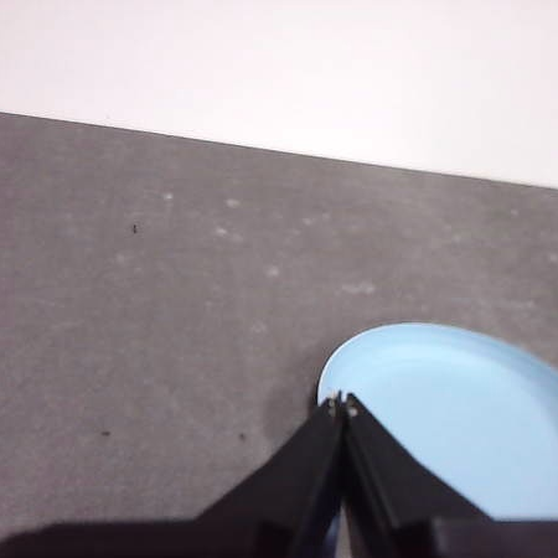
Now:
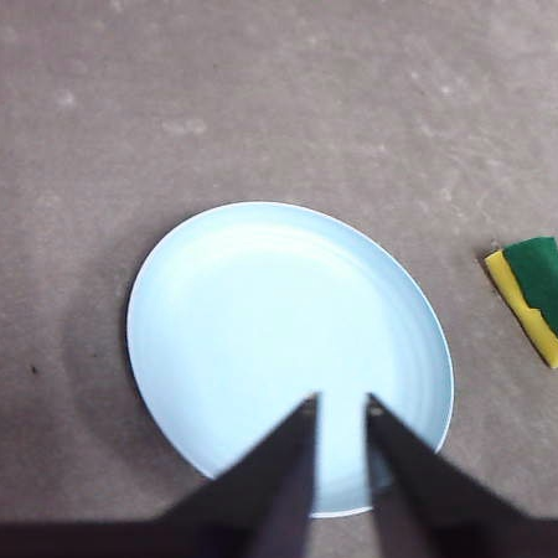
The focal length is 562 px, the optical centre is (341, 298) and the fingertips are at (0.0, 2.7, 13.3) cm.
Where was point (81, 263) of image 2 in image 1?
[280, 368]
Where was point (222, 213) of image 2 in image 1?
[391, 331]
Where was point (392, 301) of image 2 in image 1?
out of view
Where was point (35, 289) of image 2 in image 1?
[246, 382]
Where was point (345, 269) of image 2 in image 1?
[507, 383]
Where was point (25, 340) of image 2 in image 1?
[236, 415]
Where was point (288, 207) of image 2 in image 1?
[445, 329]
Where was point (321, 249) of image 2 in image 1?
[482, 366]
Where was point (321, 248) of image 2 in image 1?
[481, 365]
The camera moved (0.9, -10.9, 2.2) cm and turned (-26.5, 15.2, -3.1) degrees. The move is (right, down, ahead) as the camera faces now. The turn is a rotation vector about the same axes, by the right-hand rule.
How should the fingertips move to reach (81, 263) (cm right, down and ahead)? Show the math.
Same point in image 1: (280, 368)
Lens distortion: small
Corrected for the turn = (280, 368) rotated by (26.5, -15.2, 3.1) degrees = (113, 85)
Shift in y = 85 - 263 = -178 px
Pixels from centre = 85 - 298 = -213 px
Depth = (focal length * move down - pixels from centre * move ahead) / shift = (562 * (-10.9) - (-213) * 2.2) / (-178) = (-6125.8 - (-468.6)) / (-178) = -5657.2 / (-178) = 31.8 cm
Right of the camera = (x - centre x) * depth / focal length = (81 - 341) * 31.8 / 562 = -14.7 cm
Down from the camera = (y - centre y) * depth / focal length = (263 - 298) * 31.8 / 562 = -2.0 cm
From the fingertips = (right, down, depth) - fingertips = (-14.7, -2.0, 31.8) - (0.0, 2.7, 13.3) = (-14.7, -4.7, 18.5) cm
If I closed now, would that point be between the fingertips? no
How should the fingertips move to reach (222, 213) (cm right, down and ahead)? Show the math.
Same point in image 1: (391, 331)
Lens distortion: small
Corrected for the turn = (391, 331) rotated by (26.5, -15.2, 3.1) degrees = (241, 54)
Shift in y = 54 - 213 = -159 px
Pixels from centre = 54 - 298 = -244 px
Depth = (focal length * move down - pixels from centre * move ahead) / shift = (562 * (-10.9) - (-244) * 2.2) / (-159) = (-6125.8 - (-536.8)) / (-159) = -5589 / (-159) = 35.2 cm
Right of the camera = (x - centre x) * depth / focal length = (222 - 341) * 35.2 / 562 = -7.5 cm
Down from the camera = (y - centre y) * depth / focal length = (213 - 298) * 35.2 / 562 = -5.3 cm
From the fingertips = (right, down, depth) - fingertips = (-7.5, -5.3, 35.2) - (0.0, 2.7, 13.3) = (-7.5, -8.0, 21.9) cm
If I closed now, would that point be between the fingertips? no
